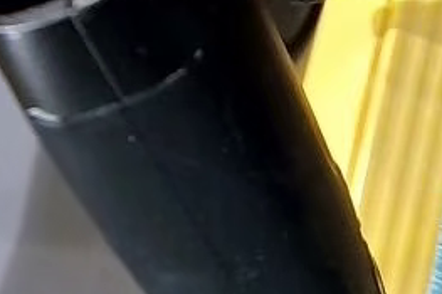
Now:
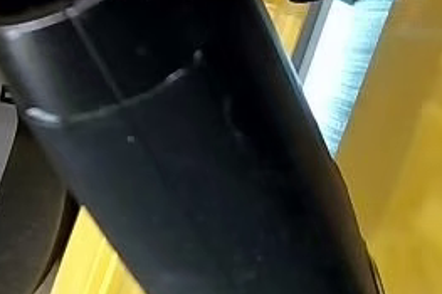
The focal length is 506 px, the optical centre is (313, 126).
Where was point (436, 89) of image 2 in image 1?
out of view
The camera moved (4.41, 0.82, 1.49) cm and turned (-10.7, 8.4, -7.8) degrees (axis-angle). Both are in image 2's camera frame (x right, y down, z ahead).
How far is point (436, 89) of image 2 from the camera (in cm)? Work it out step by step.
Same point in image 1: out of view, so can't triangulate
Depth by eye ≈ 60.5 cm
